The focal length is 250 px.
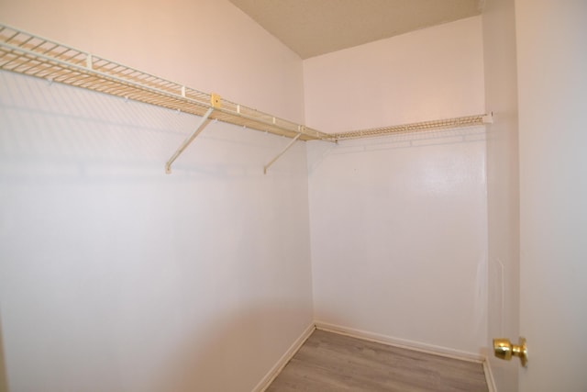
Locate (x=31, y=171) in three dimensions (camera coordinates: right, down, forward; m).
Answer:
(-0.85, -0.08, 0.81)

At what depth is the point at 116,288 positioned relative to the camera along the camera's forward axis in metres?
1.03

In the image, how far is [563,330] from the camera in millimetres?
544

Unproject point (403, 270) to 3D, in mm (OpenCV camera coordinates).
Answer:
(1005, 681, 2285)

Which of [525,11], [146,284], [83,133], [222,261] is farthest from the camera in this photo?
[222,261]

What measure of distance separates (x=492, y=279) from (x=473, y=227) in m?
0.42

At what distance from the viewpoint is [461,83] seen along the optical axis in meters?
2.02

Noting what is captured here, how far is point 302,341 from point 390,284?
1016 mm

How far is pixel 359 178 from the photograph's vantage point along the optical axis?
2.42m

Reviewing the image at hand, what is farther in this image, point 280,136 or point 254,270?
point 280,136

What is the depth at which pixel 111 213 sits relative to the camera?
3.33 ft

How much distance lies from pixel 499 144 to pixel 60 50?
2114 millimetres

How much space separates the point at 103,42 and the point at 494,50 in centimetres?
206

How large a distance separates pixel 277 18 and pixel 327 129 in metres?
1.04

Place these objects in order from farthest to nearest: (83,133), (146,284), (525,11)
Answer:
1. (146,284)
2. (83,133)
3. (525,11)

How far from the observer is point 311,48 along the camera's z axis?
2385 mm

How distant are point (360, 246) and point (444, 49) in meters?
1.85

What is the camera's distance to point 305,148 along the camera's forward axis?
260 centimetres

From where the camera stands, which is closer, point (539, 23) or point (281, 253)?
point (539, 23)

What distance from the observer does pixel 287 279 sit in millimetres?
2225

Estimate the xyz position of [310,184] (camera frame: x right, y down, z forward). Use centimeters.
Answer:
(18, -13, 265)

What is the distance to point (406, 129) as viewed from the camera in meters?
2.11

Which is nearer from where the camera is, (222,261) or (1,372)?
(1,372)
